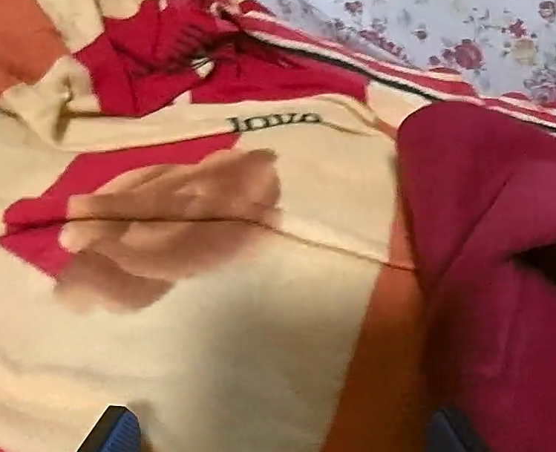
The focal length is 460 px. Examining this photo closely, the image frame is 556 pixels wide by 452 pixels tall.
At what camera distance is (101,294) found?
0.544 ft

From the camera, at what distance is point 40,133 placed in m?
0.238

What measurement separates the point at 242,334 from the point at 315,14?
28.8cm

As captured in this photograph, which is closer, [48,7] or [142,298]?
[142,298]

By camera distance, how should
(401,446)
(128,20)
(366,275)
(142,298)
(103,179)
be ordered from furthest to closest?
(128,20)
(103,179)
(366,275)
(142,298)
(401,446)

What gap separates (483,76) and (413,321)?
0.828 ft

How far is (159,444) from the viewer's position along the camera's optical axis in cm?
11.4

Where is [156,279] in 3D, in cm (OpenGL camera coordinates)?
(-4.6, -2.0, -16.9)

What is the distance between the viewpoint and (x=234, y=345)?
14.9 cm

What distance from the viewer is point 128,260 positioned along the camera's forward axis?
179 millimetres

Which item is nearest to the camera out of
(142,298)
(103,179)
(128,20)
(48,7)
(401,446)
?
(401,446)

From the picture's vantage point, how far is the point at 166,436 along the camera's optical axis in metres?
0.116

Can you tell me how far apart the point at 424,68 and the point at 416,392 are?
0.913ft

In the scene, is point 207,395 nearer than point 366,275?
Yes

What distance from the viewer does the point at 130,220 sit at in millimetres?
199

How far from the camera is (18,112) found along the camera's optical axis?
23.3 centimetres

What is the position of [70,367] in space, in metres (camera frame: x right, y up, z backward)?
(-0.069, -0.045, -0.135)

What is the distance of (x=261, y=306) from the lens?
16.4 cm

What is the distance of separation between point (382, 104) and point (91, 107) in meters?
0.196

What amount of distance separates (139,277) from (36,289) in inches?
1.82

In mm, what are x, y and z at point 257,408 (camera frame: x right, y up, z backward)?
(-6, -56, -134)

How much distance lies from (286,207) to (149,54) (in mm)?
178

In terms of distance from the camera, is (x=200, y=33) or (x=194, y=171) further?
(x=200, y=33)
